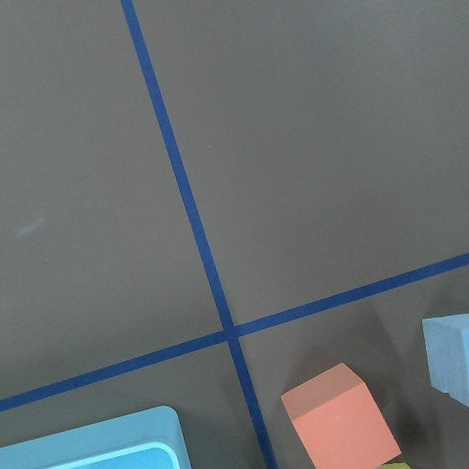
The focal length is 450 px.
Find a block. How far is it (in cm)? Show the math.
Location: (339, 424)
Edges: (304, 444), (376, 405)
Apparent span = sqrt((376 - 304)^2 + (444 - 405)^2) = 82 px
Actual span: about 6.0 cm
Distance = focal length * actual span / apparent span = 450 * 6.0 / 82 = 32.9 cm
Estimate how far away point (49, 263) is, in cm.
39.3
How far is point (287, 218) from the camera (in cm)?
39.5
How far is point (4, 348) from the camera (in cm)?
39.2
